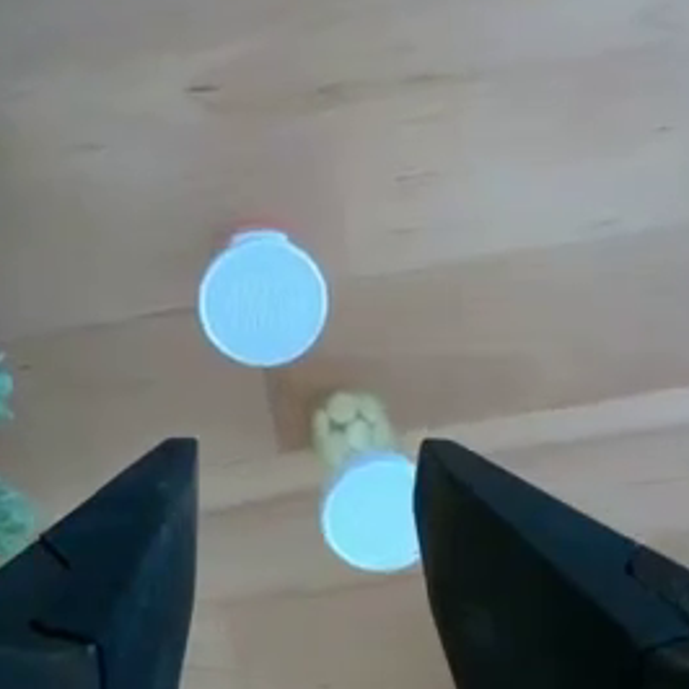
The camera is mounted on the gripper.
Not the length, the width: how wide is the white cap at pixel <262, 293>? Measure in inches. Tell me briefly.
Roughly 1 in.
In this picture, how far from the camera is the white cap at pixel <262, 293>? Measure in inches. Tell me briefly.
Its depth is about 7 in.
